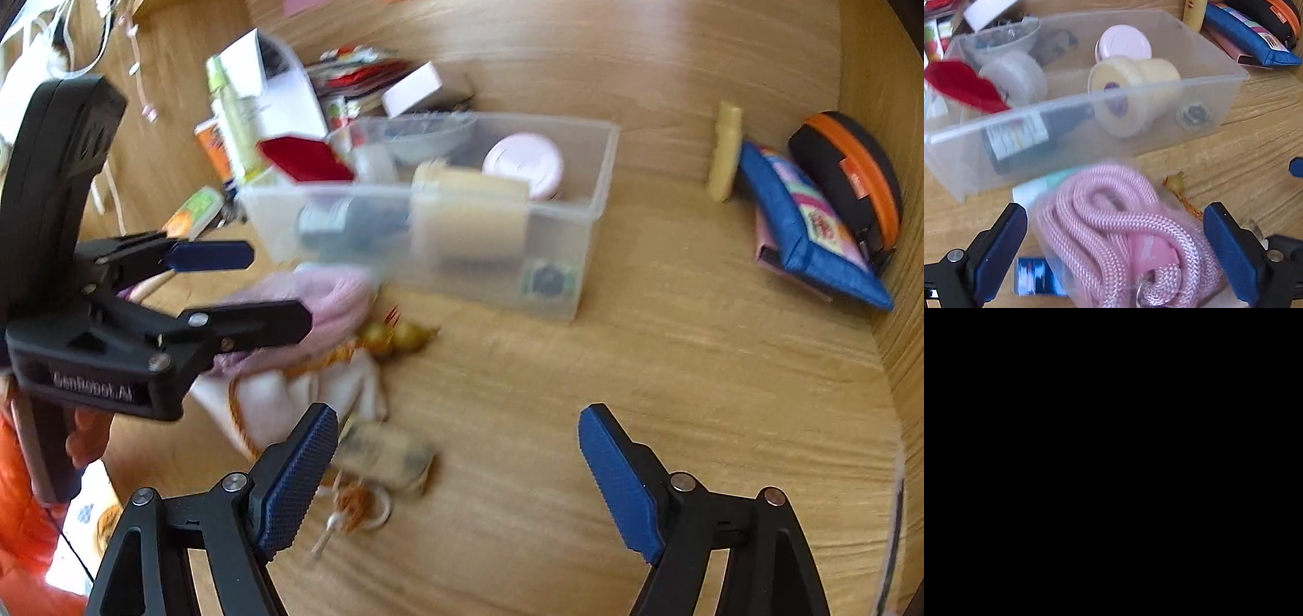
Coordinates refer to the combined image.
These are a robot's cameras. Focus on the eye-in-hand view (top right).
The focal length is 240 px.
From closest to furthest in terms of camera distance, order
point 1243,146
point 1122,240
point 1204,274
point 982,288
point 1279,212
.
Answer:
point 982,288 → point 1204,274 → point 1122,240 → point 1279,212 → point 1243,146

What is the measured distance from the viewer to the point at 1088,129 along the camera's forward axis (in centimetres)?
16.2

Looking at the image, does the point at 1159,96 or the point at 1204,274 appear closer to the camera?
the point at 1204,274

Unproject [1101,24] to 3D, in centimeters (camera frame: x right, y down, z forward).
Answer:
(-1.5, -15.1, 25.2)

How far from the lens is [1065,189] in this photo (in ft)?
0.497

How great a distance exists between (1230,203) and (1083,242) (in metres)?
0.129

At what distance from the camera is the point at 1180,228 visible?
0.106 meters

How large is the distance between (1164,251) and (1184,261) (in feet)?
0.035

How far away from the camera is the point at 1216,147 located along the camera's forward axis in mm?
219

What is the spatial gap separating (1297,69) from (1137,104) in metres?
0.376

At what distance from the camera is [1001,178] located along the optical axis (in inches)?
6.75

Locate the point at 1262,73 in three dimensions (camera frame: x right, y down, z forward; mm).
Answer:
(242, -129, 323)

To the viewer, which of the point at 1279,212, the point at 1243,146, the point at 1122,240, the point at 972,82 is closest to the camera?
the point at 1122,240

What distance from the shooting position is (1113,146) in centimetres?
18.9

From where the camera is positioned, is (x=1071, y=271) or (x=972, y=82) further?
(x=972, y=82)

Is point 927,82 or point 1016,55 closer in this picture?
point 927,82

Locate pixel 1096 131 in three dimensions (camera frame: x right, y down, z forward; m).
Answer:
(-0.012, -0.016, 0.167)

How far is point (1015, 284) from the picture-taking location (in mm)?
131

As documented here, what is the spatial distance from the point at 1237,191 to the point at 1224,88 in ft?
0.287

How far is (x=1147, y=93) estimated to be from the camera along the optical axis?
0.496 ft

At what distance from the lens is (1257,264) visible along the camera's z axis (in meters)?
0.063

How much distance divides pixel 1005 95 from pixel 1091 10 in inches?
9.33

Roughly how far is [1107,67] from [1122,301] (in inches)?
6.23
